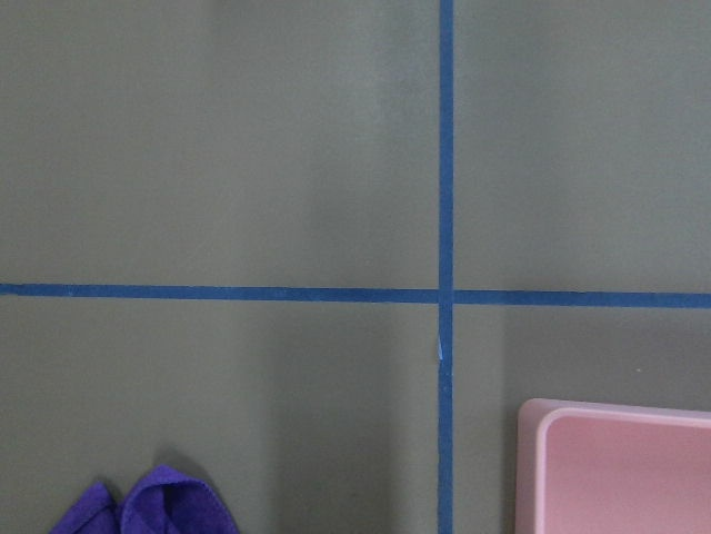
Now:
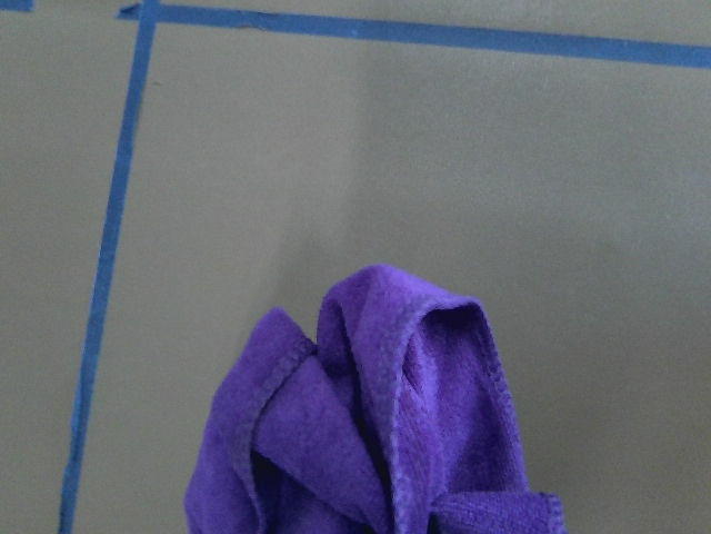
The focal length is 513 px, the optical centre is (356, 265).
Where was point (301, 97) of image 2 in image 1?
[41, 337]
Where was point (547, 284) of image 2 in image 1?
[196, 445]
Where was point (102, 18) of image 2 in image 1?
out of view
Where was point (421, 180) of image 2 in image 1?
[117, 385]
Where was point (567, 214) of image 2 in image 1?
[204, 399]
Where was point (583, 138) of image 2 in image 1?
[209, 349]
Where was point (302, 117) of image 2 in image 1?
[43, 350]
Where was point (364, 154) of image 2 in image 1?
[82, 371]
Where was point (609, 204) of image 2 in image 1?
[227, 390]
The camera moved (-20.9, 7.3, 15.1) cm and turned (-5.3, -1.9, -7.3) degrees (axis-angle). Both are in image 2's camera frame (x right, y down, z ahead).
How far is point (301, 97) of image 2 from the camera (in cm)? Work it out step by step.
Same point in image 1: (41, 337)
Lens distortion: small
Corrected for the turn = (41, 337) rotated by (5.3, 1.9, 7.3) degrees = (62, 250)
Parallax in x = 62 - 301 = -239 px
Pixels from centre = 62 - 356 = -294 px
Depth = (focal length · move right - pixels from centre · move ahead) / parallax = (513 · (-20.9) - (-294) · 15.1) / (-239) = (-10721.7 - (-4439.4)) / (-239) = -6282.3 / (-239) = 26.3 cm
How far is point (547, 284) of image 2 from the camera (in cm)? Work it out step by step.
Same point in image 1: (196, 445)
Lens distortion: small
Corrected for the turn = (196, 445) rotated by (5.3, 1.9, 7.3) degrees = (200, 372)
Parallax in x = 200 - 547 = -347 px
Pixels from centre = 200 - 356 = -156 px
Depth = (focal length · move right - pixels from centre · move ahead) / parallax = (513 · (-20.9) - (-156) · 15.1) / (-347) = (-10721.7 - (-2355.6)) / (-347) = -8366.1 / (-347) = 24.1 cm
